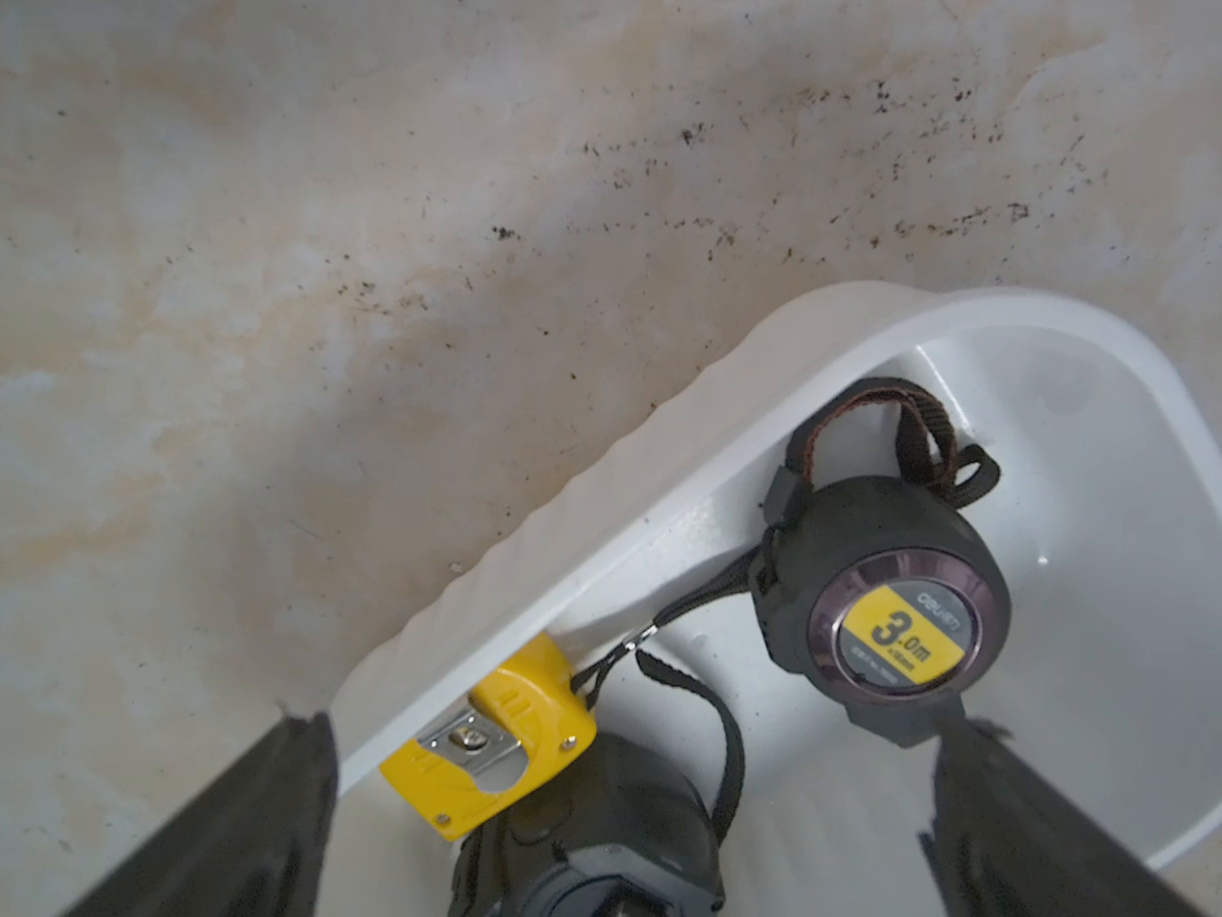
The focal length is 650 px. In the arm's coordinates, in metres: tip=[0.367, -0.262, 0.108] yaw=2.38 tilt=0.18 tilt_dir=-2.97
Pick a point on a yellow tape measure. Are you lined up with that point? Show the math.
Yellow tape measure: at (491, 744)
Spot straight below the gripper: (573, 466)
Offset right in the image: about -0.027 m
Offset up in the image: about -0.074 m
Image right, in the arm's axes = (cos(yaw), sin(yaw)) = (cos(2.38), sin(2.38)) = (-0.724, 0.690)
Image up, in the arm's axes = (-sin(yaw), cos(yaw)) = (-0.690, -0.724)
Move = offset right * image right + offset up * image up = -0.027 * (-0.724, 0.690) + (-0.074) * (-0.690, -0.724) = (0.071, 0.035) m
Goal = tip + move = (0.367, -0.262) + (0.071, 0.035) = (0.438, -0.227) m
Length of the move = sqrt(0.071^2 + 0.035^2) = 0.079 m
Lined up (within 0.02 m)? 0.079 >= 0.02, so no
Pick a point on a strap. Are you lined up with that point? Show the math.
Strap: at (732, 761)
Spot straight below the gripper: (573, 466)
Offset right in the image: about 0.051 m
Offset up in the image: about -0.109 m
Image right, in the arm's axes = (cos(yaw), sin(yaw)) = (cos(2.38), sin(2.38)) = (-0.724, 0.690)
Image up, in the arm's axes = (-sin(yaw), cos(yaw)) = (-0.690, -0.724)
Move = offset right * image right + offset up * image up = 0.051 * (-0.724, 0.690) + (-0.109) * (-0.690, -0.724) = (0.038, 0.114) m
Goal = tip + move = (0.367, -0.262) + (0.038, 0.114) = (0.405, -0.148) m
Length of the move = sqrt(0.038^2 + 0.114^2) = 0.120 m
Lined up (within 0.02 m)? 0.120 >= 0.02, so no
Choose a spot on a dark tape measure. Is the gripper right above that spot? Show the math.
Dark tape measure: at (591, 851)
Spot straight below the gripper: (573, 466)
Offset right in the image: about 0.001 m
Offset up in the image: about -0.101 m
Image right, in the arm's axes = (cos(yaw), sin(yaw)) = (cos(2.38), sin(2.38)) = (-0.724, 0.690)
Image up, in the arm's axes = (-sin(yaw), cos(yaw)) = (-0.690, -0.724)
Move = offset right * image right + offset up * image up = 0.001 * (-0.724, 0.690) + (-0.101) * (-0.690, -0.724) = (0.069, 0.074) m
Goal = tip + move = (0.367, -0.262) + (0.069, 0.074) = (0.436, -0.188) m
Length of the move = sqrt(0.069^2 + 0.074^2) = 0.101 m
Lined up (within 0.02 m)? 0.101 >= 0.02, so no
